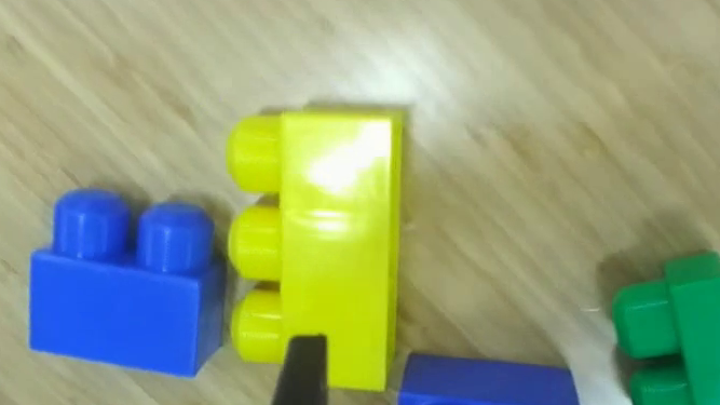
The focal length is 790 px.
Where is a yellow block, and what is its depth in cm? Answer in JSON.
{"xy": [341, 235], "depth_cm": 26.1}
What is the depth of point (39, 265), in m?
0.279
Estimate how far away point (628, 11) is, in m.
0.261
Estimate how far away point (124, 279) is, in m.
0.276
